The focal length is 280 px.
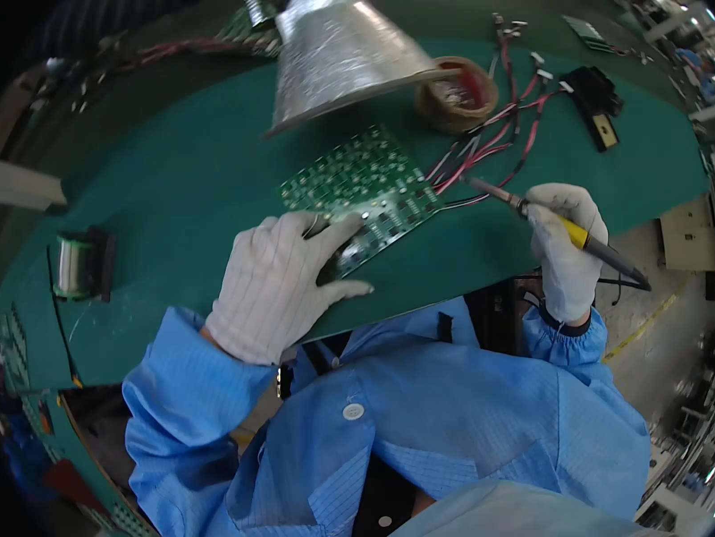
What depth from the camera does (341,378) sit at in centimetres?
28.9

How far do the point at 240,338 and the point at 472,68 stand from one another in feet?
1.208

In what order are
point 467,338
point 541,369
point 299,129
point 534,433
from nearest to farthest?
point 534,433 → point 541,369 → point 299,129 → point 467,338

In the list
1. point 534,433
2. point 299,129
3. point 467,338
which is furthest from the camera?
point 467,338

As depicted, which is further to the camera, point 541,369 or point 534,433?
point 541,369

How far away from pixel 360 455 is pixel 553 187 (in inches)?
9.85

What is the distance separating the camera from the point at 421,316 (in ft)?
1.468

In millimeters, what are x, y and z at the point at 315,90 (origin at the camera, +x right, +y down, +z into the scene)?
(-29, -112, 146)

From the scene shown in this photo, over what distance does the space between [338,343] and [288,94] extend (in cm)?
37.0

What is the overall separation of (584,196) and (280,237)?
0.799ft

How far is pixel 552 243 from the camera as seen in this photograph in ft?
0.551

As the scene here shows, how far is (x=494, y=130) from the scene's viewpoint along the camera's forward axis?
281 millimetres

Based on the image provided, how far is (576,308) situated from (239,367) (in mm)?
296

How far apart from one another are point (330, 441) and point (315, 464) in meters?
0.027

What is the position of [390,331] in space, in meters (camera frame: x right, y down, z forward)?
(0.052, 0.102, 0.435)

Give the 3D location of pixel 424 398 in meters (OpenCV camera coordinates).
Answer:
(0.061, 0.122, 0.231)

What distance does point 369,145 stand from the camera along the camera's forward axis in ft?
0.906

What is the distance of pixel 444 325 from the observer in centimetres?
43.6

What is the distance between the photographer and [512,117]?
11.07 inches

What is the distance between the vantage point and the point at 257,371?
20.1cm

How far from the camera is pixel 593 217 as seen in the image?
15.4 centimetres

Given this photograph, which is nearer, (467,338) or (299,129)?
(299,129)
